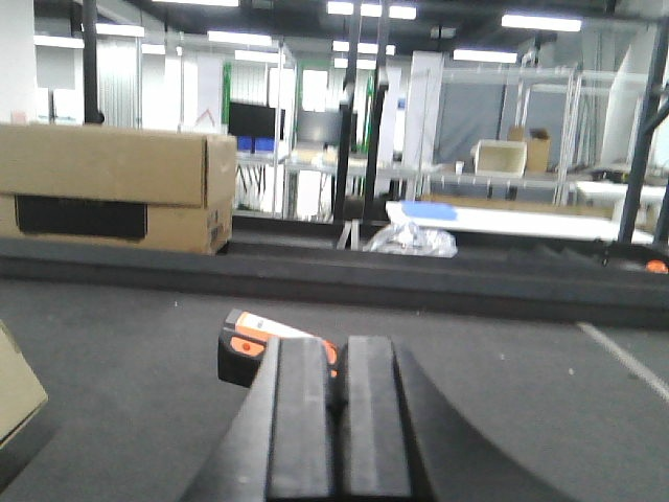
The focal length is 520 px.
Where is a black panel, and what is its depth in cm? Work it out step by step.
Position in the image: (84, 217)
Edge pixels: (17, 213), (145, 221)
Span in pixels = sqrt((145 - 17)^2 + (221 - 213)^2) = 128 px
True span: about 24.5 cm
Depth = focal length * true span / span in pixels = 520 * 24.5 / 128 = 99.5 cm
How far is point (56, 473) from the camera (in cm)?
49.5
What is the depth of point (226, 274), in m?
0.990
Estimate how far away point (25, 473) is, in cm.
49.0
